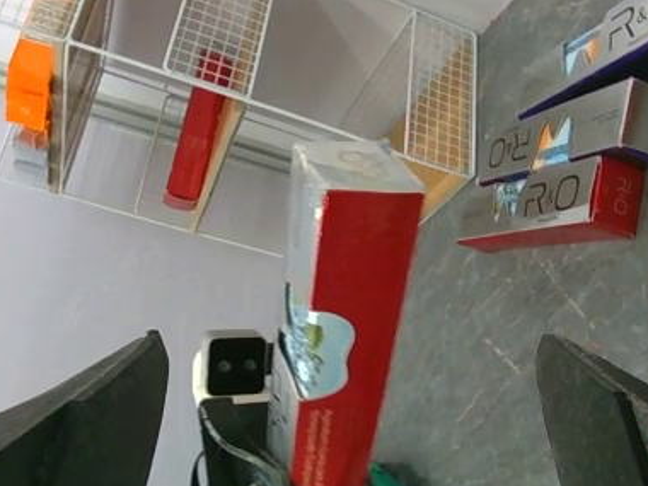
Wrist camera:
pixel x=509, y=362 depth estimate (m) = 0.544
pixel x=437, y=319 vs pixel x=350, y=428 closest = pixel x=350, y=428
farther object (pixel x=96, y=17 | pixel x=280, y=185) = pixel x=280, y=185
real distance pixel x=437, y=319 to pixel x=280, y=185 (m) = 0.426
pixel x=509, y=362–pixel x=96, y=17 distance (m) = 0.535
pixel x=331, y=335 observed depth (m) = 0.264
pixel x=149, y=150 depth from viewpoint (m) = 0.983
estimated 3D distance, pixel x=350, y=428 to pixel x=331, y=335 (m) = 0.054
